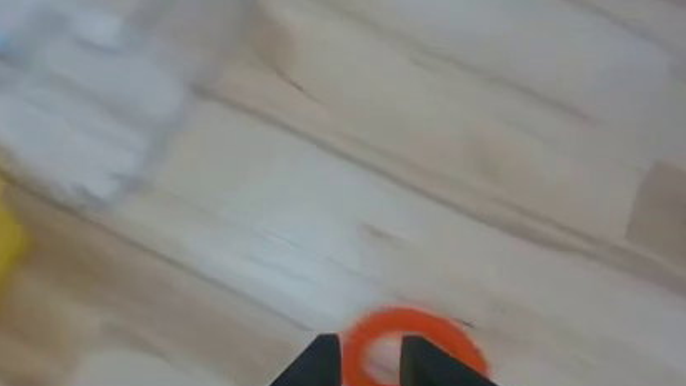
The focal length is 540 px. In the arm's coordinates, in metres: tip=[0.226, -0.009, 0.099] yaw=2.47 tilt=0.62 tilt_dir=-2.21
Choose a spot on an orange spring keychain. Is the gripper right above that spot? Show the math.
Orange spring keychain: pixel (392, 321)
Going straight down, the gripper lands at: (351, 379)
Gap right in the image ~ 0.017 m
Gap up in the image ~ 0.024 m
Image right, in the arm's axes = (cos(yaw), sin(yaw)) = (cos(2.47), sin(2.47)) = (-0.783, 0.622)
Image up, in the arm's axes = (-sin(yaw), cos(yaw)) = (-0.622, -0.783)
Move = gap right * image right + gap up * image up = 0.017 * (-0.783, 0.622) + 0.024 * (-0.622, -0.783) = (-0.028, -0.008) m
Goal = tip + move = (0.226, -0.009) + (-0.028, -0.008) = (0.198, -0.017) m
Distance to move = sqrt((-0.028)**2 + (-0.008)**2) = 0.029 m
Lined up (within 0.02 m)? 0.029 >= 0.02, so no
